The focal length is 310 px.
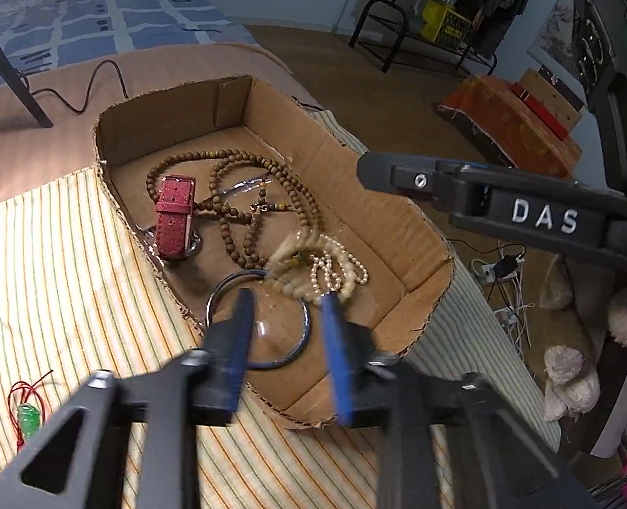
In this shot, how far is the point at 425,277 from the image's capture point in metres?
0.243

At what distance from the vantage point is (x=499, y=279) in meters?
0.812

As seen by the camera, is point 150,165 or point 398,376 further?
point 150,165

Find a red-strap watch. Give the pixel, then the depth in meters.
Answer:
(174, 220), 0.169 meters

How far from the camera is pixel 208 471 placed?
148 mm

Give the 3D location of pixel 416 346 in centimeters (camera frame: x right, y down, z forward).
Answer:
(8.8, 8.0, 24.8)

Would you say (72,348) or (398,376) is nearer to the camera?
(398,376)

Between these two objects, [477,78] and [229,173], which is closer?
[229,173]

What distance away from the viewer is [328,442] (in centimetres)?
18.2

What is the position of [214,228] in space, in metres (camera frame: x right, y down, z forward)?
(-0.077, -0.020, 0.234)

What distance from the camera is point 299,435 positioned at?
17.9cm

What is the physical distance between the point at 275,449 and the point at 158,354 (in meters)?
0.096

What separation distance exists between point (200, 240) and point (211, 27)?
0.539 metres

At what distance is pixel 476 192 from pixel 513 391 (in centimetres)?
29.2

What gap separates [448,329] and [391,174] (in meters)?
0.194

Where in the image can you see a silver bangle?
(260, 331)

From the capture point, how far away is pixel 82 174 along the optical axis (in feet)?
0.705

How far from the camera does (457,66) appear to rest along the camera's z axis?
7.539ft

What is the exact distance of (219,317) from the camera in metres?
0.198

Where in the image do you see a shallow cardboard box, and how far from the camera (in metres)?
(391, 225), 0.250 metres
